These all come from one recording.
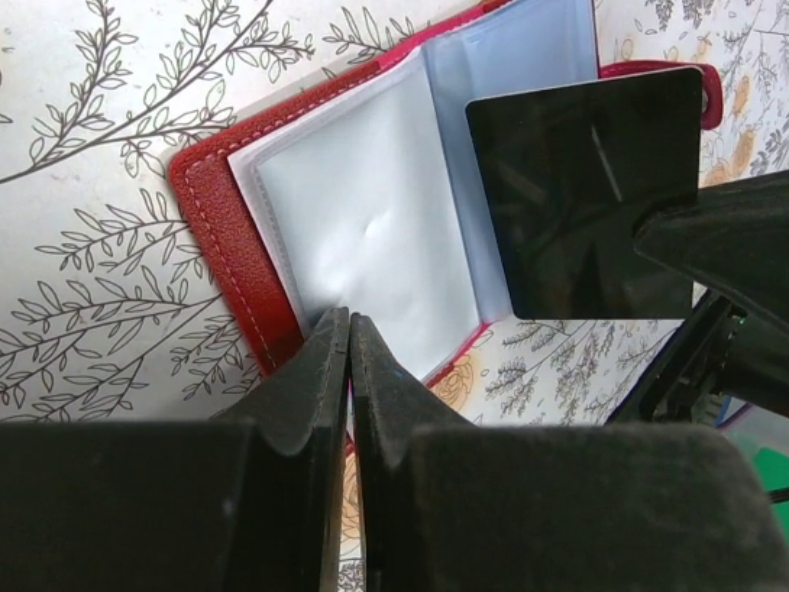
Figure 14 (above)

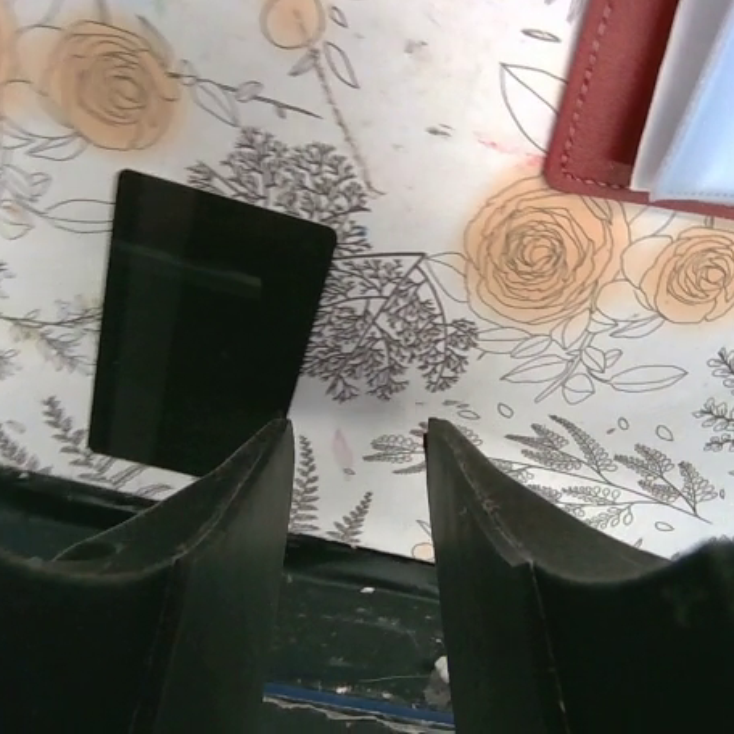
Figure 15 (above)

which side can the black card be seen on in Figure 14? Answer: Right.
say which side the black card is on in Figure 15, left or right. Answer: Left.
